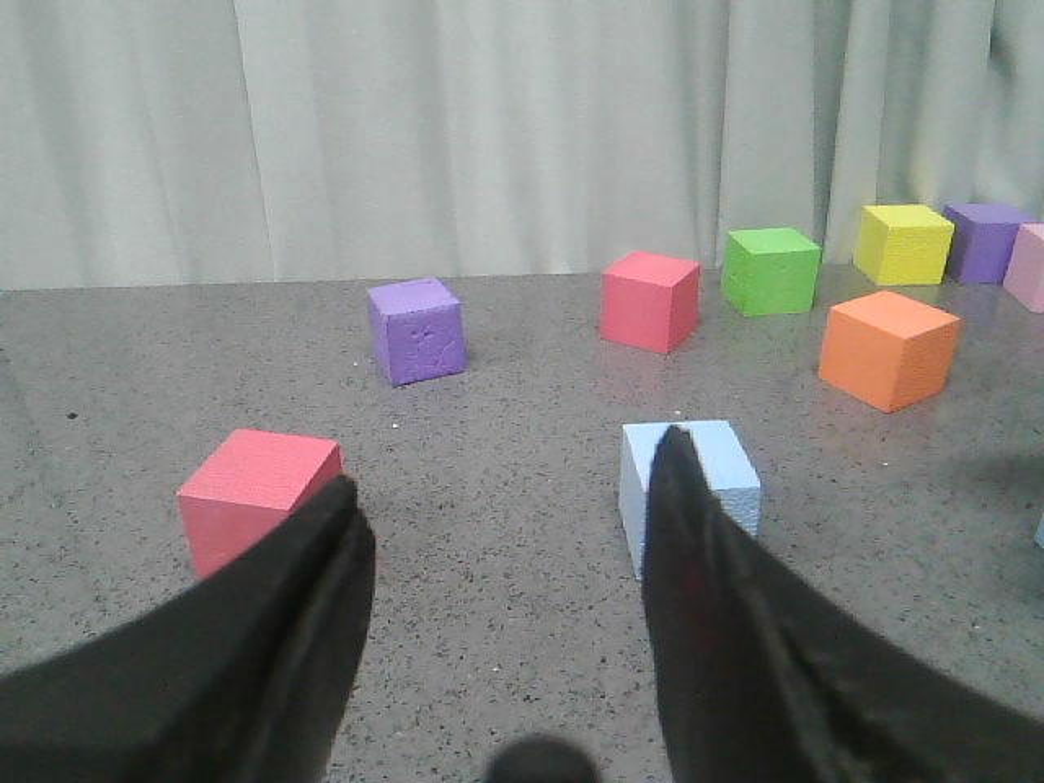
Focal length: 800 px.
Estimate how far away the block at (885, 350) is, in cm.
54.8
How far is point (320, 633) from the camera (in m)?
0.09
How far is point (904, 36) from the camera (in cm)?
73.8
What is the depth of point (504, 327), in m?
0.70
